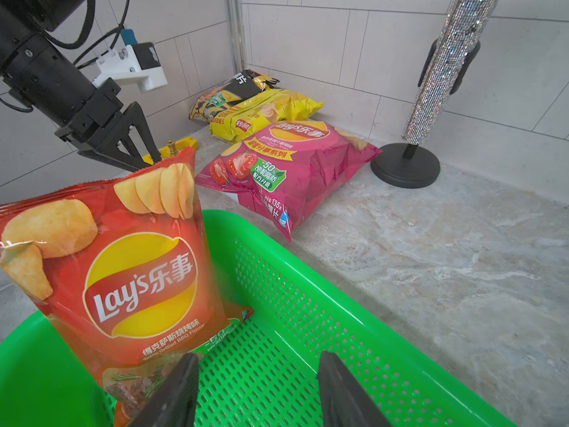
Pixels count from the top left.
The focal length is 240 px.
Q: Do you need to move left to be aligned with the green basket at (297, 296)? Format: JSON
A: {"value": false}
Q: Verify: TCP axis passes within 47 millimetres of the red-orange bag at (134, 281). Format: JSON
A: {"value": false}
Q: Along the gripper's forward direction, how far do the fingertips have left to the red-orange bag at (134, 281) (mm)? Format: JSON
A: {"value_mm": 84}
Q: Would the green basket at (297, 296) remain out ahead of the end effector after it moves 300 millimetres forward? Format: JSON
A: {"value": false}
